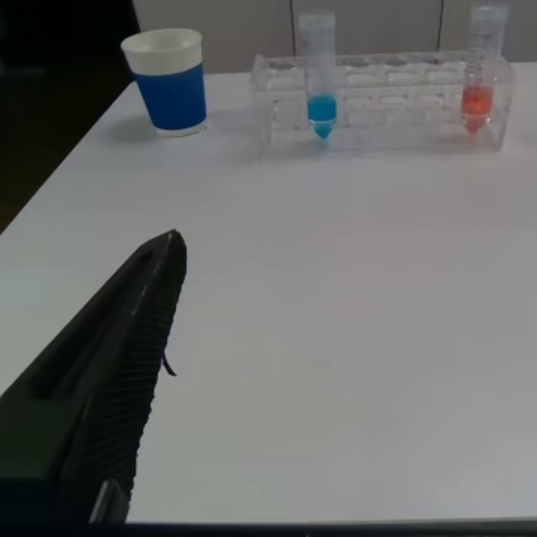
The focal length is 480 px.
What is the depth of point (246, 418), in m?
0.26
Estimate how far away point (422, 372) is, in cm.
27.5
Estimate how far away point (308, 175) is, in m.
0.44
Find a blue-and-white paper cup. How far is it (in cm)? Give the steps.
Pixel: (161, 51)
Opposite edges: (160, 30), (168, 134)
Apparent size = √((168 − 160)² + (134 − 30)²) = 104 px
Physical size ≈ 10.6 cm
Depth = focal length × physical size / apparent size = 480 × 10.6 / 104 = 48.9 cm
